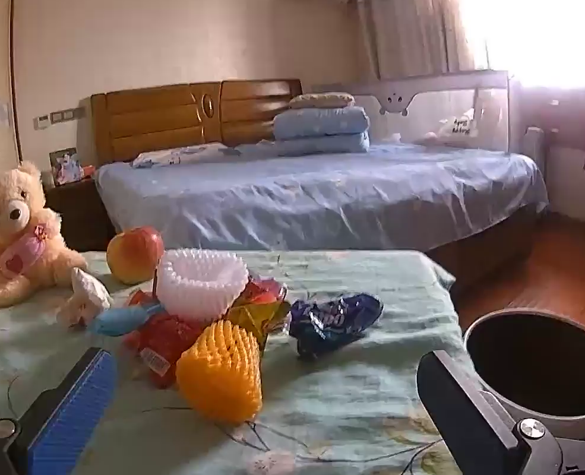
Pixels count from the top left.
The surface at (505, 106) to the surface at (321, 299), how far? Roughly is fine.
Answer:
The actual distance between the surface at (505, 106) and the surface at (321, 299) is close to 1.8m.
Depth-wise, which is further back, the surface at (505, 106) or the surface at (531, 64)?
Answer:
Comparing the surface at (505, 106) with the surface at (531, 64), the object at greater depth is the surface at (531, 64).
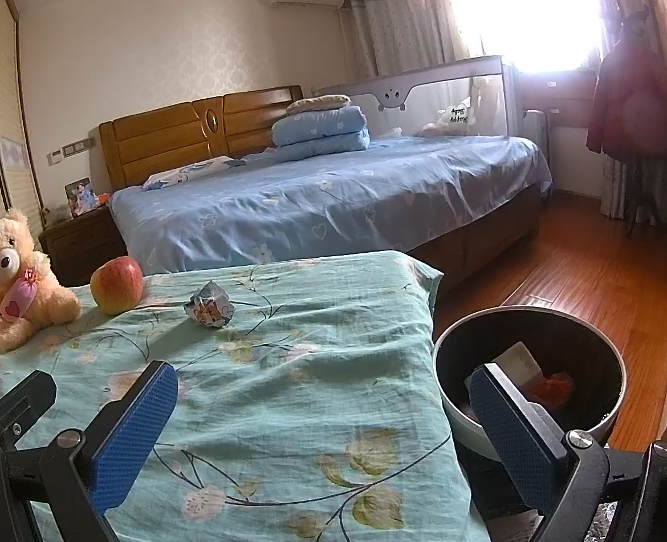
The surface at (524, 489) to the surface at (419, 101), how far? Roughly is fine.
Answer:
The actual distance between the surface at (524, 489) and the surface at (419, 101) is close to 2.3m.
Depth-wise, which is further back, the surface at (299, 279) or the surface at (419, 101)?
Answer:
Comparing the surface at (299, 279) with the surface at (419, 101), the object at greater depth is the surface at (419, 101).
